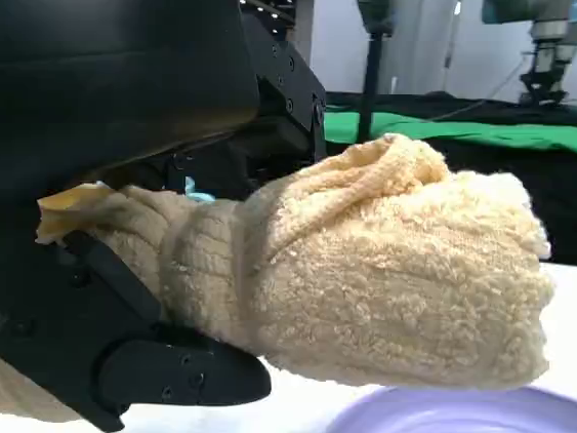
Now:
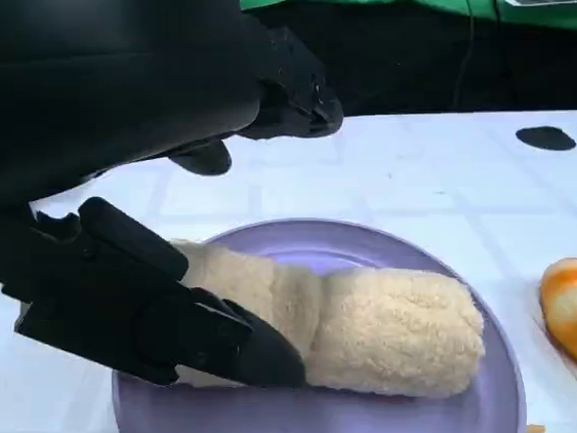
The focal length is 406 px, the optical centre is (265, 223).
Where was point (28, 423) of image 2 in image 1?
out of view
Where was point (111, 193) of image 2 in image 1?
hidden
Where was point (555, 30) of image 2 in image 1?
out of view
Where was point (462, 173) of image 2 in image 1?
out of view
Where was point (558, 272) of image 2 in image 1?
out of view
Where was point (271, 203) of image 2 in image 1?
hidden
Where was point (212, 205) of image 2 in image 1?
hidden
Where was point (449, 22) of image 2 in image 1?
out of view
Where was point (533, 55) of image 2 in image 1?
out of view
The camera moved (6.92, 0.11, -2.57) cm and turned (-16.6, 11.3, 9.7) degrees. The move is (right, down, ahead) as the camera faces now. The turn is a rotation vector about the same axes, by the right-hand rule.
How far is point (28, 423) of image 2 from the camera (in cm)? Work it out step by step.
Match in image 1: out of view, so can't triangulate
Depth by eye ≈ 20.3 cm
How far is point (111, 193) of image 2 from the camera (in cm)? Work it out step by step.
Match in image 1: hidden, so can't triangulate
Depth by eye ≈ 37.9 cm
